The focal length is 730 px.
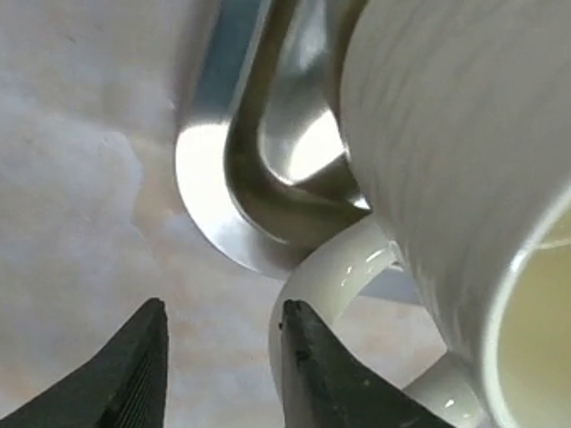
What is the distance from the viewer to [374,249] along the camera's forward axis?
18.5 centimetres

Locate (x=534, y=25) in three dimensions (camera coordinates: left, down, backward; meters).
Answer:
(-0.041, -0.031, -0.123)

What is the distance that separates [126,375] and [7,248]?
0.106 m

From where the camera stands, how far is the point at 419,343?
0.228 meters

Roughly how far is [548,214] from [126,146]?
0.107 metres

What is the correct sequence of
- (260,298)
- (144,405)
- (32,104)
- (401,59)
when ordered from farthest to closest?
(260,298), (32,104), (401,59), (144,405)

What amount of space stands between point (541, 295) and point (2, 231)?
0.476ft

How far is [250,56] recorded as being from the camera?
164 millimetres

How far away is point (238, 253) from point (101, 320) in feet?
0.164

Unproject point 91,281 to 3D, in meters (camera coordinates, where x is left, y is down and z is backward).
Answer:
(0.055, 0.019, -0.199)

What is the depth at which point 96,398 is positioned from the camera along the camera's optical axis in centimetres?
9.0

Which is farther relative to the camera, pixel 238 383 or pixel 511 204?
pixel 238 383

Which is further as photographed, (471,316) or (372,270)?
(372,270)

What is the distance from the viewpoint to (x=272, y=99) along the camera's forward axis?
0.172m

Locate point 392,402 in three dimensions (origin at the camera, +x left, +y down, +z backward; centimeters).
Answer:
(-1.4, 2.4, -9.5)

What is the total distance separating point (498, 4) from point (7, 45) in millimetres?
105

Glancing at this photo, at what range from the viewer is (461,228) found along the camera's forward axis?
12.3 centimetres

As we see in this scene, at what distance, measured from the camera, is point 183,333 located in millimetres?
214

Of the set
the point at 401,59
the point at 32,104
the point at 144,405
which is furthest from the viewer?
the point at 32,104

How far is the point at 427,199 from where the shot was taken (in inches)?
5.22

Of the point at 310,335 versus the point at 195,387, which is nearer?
the point at 310,335

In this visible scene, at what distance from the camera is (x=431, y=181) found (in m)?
0.131
